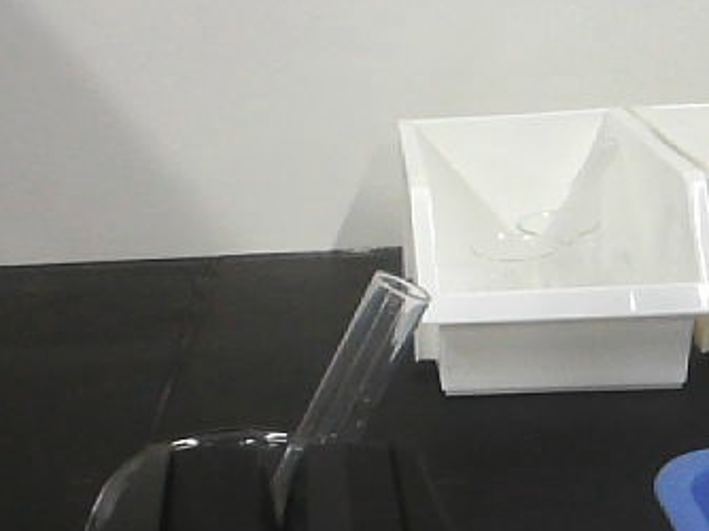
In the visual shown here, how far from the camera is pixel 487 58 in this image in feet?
2.589

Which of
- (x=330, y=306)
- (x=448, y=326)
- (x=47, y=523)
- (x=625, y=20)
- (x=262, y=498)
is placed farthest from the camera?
(x=625, y=20)

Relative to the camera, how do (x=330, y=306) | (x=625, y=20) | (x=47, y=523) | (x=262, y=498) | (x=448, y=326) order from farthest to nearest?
(x=625, y=20)
(x=330, y=306)
(x=448, y=326)
(x=47, y=523)
(x=262, y=498)

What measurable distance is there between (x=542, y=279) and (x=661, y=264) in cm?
11.0

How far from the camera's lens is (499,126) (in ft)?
2.455

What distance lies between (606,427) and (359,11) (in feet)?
1.239

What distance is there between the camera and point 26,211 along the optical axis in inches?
32.60

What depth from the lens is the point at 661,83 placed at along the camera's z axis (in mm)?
795

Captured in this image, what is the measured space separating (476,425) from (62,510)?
212 millimetres

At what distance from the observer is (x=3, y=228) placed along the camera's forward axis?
833 millimetres

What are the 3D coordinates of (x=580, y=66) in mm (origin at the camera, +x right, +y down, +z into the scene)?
(165, -145, 791)

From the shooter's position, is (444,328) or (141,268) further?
(141,268)

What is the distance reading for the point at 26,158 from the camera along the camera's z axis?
81.4 centimetres

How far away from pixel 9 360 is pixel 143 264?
183mm

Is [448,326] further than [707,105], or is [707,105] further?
[707,105]

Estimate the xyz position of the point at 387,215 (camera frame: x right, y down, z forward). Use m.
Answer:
(0.024, -0.038, 0.829)

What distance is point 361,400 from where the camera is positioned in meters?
0.311

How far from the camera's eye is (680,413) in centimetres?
55.6

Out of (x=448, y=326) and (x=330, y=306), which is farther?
(x=330, y=306)

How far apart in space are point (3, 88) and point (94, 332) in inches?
9.03

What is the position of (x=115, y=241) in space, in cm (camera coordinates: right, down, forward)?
(-19.4, -1.8, 83.7)

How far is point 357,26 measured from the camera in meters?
0.782

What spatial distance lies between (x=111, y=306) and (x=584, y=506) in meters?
0.387
